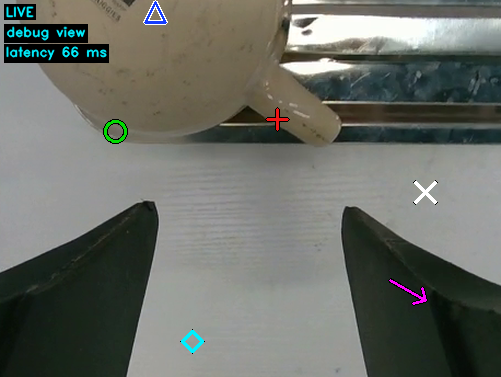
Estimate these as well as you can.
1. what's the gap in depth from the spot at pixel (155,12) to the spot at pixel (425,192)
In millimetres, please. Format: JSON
{"result_mm": 106}
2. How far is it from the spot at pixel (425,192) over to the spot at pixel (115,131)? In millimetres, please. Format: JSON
{"result_mm": 173}
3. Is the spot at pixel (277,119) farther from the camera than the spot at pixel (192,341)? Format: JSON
{"result": false}
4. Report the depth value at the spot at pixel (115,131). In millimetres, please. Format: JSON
{"result_mm": 232}
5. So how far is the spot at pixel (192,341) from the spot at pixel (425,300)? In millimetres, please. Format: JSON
{"result_mm": 220}
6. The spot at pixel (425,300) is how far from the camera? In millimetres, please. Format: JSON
{"result_mm": 72}
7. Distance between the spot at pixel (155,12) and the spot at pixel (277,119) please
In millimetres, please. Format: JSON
{"result_mm": 62}
